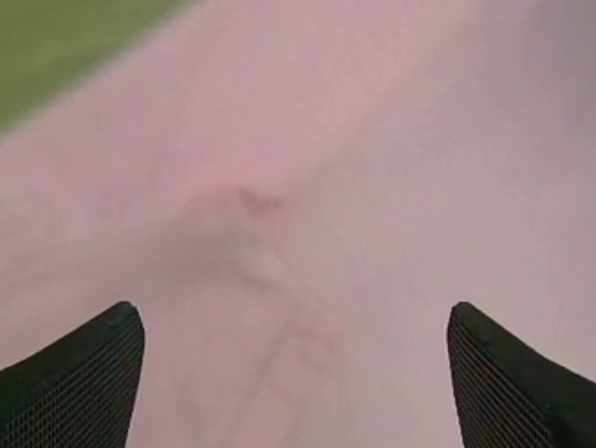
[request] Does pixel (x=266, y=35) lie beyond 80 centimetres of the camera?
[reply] No
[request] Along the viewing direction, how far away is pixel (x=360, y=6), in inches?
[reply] About 13.4 inches
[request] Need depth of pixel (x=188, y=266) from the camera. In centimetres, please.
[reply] About 29.7 centimetres
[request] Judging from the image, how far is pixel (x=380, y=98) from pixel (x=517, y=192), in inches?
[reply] About 3.6 inches
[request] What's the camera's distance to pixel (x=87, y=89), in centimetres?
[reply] About 28.8 centimetres
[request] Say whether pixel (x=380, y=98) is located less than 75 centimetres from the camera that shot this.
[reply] Yes
